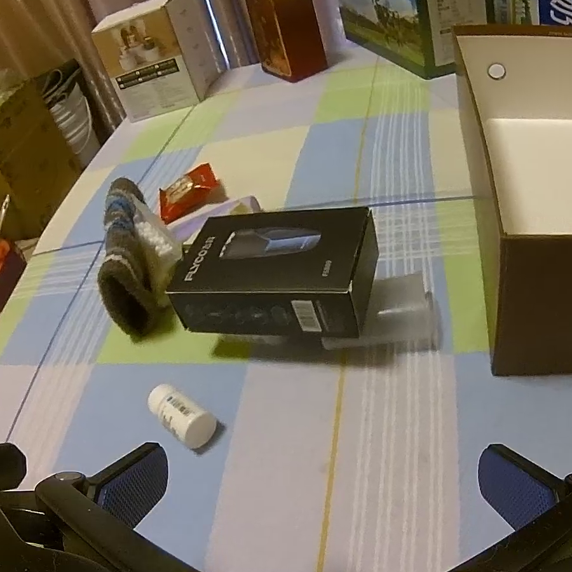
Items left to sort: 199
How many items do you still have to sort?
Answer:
199 items
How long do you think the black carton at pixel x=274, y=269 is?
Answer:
0.132 m
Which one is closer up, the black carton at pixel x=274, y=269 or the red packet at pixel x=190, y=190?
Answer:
The black carton
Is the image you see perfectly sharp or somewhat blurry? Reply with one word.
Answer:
Blurry
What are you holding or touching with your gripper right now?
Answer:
Nothing; my gripper is open and empty.
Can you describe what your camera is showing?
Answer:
A table with a checked pastel tablecloth holds a black product box, a small white bottle, a grey knitted item, a red packet and an open brown box, with more boxes behind them.
